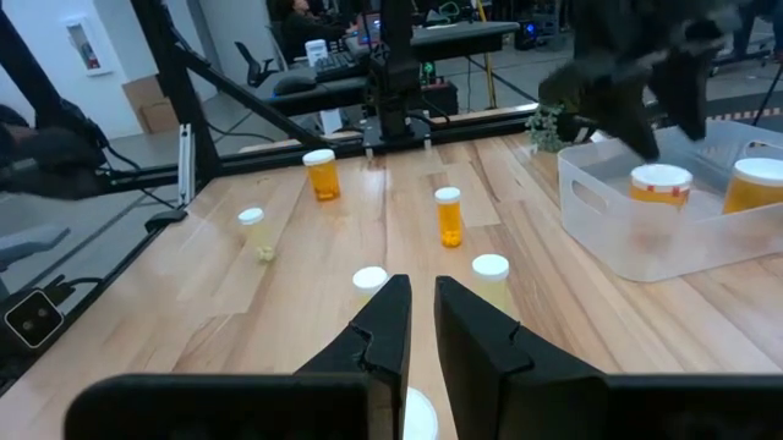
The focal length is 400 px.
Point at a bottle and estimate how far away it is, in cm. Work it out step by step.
Location: (447, 194)
Edge pixels: (447, 187), (447, 246)
Size in pixels = 246 - 187 = 59 px
Physical size ≈ 6.5 cm
Distance = focal length · physical size / size in pixels = 400 · 6.5 / 59 = 44.1 cm
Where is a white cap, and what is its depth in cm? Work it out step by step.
Location: (491, 264)
Edge pixels: (472, 268), (508, 268)
Size in pixels = 508 - 472 = 36 px
Physical size ≈ 2.5 cm
Distance = focal length · physical size / size in pixels = 400 · 2.5 / 36 = 27.8 cm
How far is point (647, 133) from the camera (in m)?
0.320
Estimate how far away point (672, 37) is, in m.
0.319
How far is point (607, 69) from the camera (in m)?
0.299
